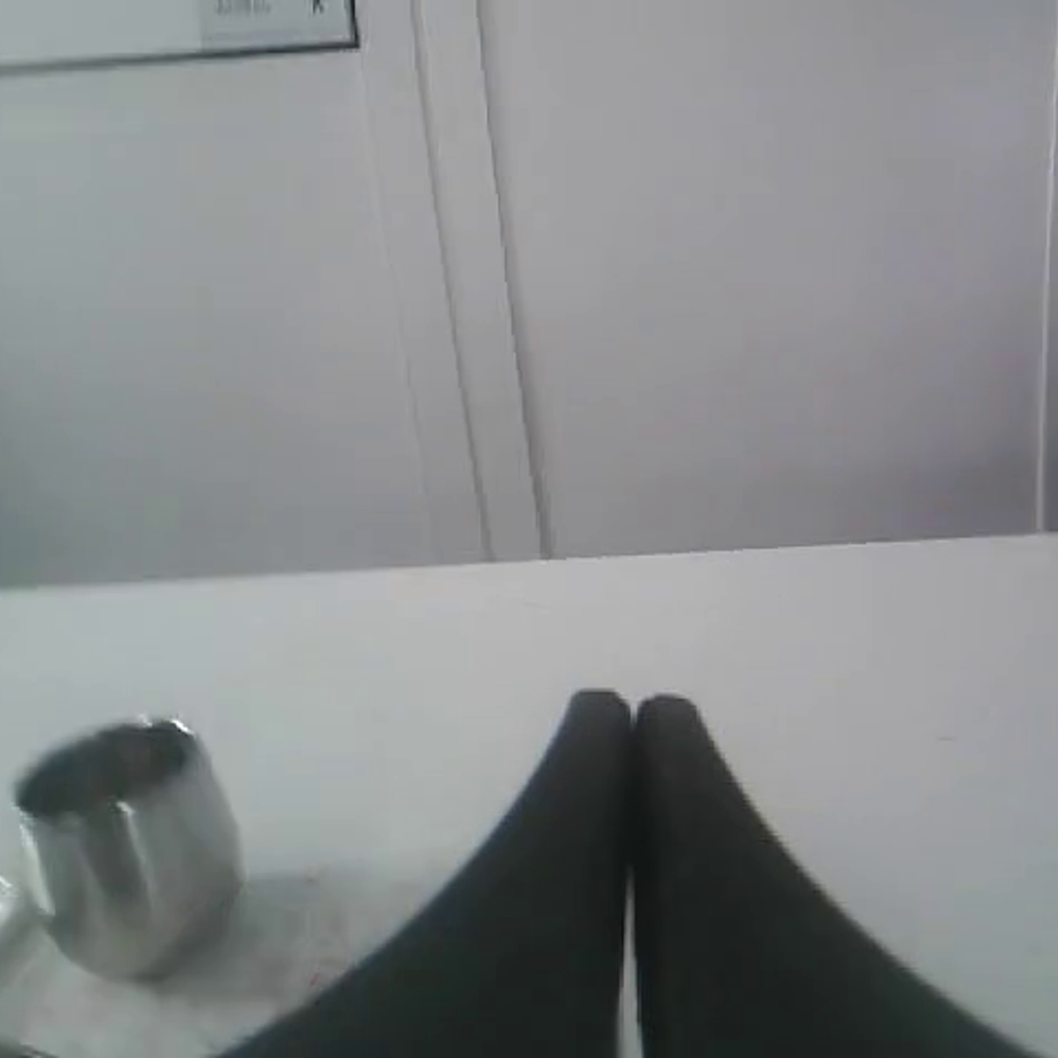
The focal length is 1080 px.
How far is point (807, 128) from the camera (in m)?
1.068
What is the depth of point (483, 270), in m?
1.136
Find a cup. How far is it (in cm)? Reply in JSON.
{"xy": [128, 873], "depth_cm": 40.1}
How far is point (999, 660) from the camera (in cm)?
60.1
